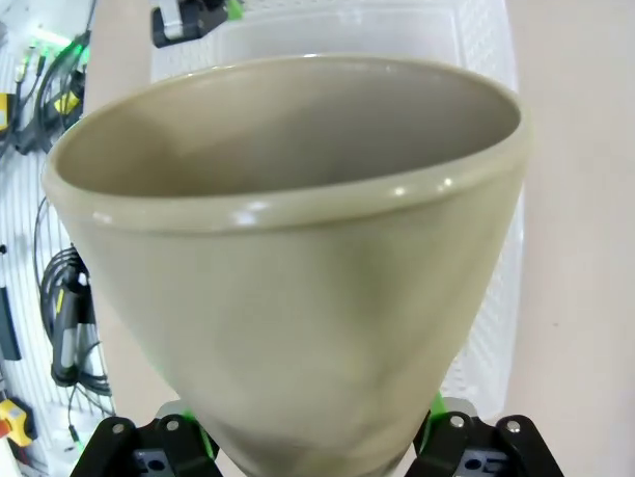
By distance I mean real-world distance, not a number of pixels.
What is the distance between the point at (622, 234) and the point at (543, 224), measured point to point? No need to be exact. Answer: 3 in
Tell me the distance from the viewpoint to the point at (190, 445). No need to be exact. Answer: 3 in
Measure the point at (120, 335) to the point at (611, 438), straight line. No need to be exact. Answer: 19 in
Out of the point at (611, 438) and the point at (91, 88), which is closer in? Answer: the point at (611, 438)
